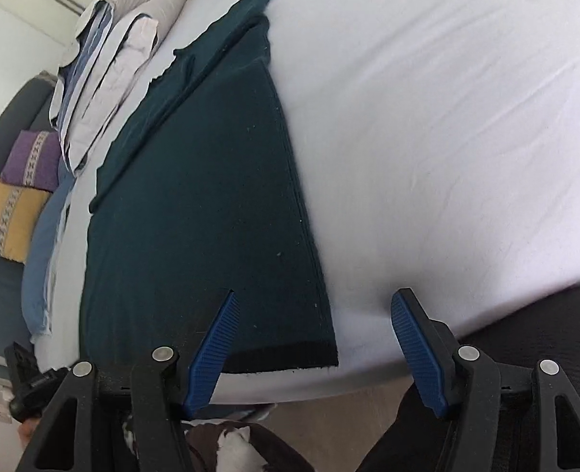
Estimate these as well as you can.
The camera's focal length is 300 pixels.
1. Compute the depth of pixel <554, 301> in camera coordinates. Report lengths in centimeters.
7.6
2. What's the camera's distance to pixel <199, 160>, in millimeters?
246
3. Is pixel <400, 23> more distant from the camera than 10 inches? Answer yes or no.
no
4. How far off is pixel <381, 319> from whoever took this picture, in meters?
0.117
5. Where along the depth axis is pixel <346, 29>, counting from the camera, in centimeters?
18.8
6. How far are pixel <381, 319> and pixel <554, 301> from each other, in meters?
0.074
